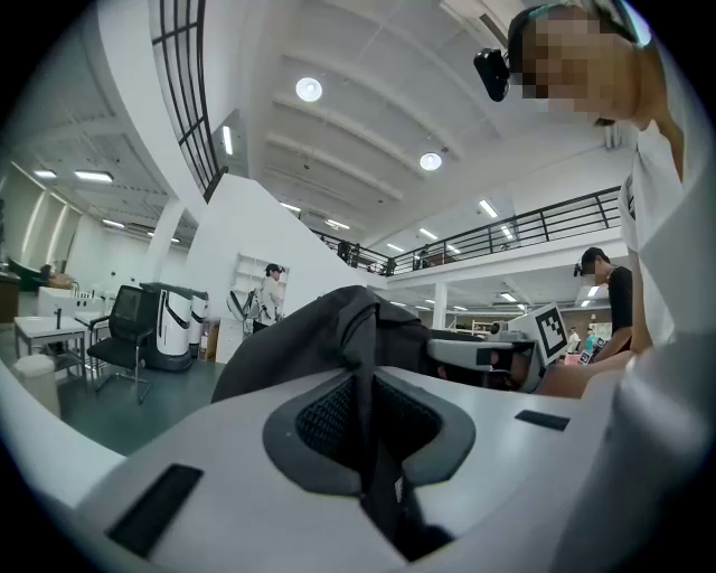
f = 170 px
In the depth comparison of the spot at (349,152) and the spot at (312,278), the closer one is the spot at (312,278).
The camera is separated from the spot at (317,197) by 6.5 meters.
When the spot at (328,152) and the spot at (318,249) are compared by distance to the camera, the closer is the spot at (318,249).
